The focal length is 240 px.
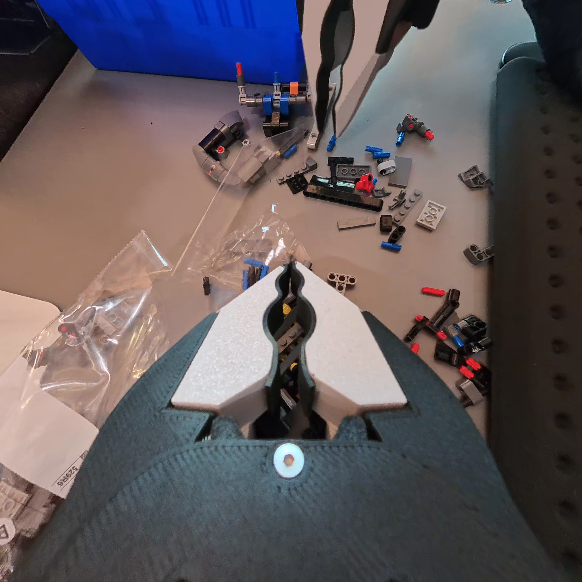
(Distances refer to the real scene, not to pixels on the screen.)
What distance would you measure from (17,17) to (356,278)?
1.520 ft

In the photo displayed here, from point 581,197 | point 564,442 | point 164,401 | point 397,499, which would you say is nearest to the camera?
point 397,499

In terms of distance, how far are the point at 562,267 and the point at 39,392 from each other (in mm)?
349

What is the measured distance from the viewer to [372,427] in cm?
5.9

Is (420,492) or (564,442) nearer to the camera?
(420,492)

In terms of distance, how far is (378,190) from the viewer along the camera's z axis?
0.726ft

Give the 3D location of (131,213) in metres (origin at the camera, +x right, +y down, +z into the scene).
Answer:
(-0.157, -0.076, 0.239)

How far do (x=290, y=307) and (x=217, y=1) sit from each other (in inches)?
10.75

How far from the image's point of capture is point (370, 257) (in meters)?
0.205

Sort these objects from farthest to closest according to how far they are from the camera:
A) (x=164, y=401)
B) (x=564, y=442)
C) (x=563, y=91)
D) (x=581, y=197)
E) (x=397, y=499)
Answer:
(x=563, y=91)
(x=581, y=197)
(x=564, y=442)
(x=164, y=401)
(x=397, y=499)

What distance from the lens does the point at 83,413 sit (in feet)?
0.512

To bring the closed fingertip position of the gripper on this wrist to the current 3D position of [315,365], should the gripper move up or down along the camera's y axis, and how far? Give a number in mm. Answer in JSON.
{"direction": "down", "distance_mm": 38}

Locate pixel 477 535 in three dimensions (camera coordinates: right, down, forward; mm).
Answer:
(31, 40, 40)

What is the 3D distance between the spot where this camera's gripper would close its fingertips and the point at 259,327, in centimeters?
7.1

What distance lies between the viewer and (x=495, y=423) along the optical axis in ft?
0.505

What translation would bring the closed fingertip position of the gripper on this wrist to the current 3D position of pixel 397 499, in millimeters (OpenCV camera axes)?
(19, 53, -108)

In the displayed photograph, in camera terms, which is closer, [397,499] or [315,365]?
[397,499]

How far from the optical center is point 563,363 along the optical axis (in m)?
0.149

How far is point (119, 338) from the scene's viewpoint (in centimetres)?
19.2

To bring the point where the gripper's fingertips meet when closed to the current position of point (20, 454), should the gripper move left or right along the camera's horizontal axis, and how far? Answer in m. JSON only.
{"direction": "left", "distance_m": 0.159}

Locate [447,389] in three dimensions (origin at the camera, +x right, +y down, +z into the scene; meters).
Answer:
(0.043, 0.027, 0.067)

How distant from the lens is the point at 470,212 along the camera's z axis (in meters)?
0.210

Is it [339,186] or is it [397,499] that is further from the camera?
[339,186]

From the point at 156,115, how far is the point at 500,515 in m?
0.386

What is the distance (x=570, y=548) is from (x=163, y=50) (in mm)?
503

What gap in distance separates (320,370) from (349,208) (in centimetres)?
18.4

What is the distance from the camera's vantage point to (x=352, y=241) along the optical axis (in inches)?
8.30
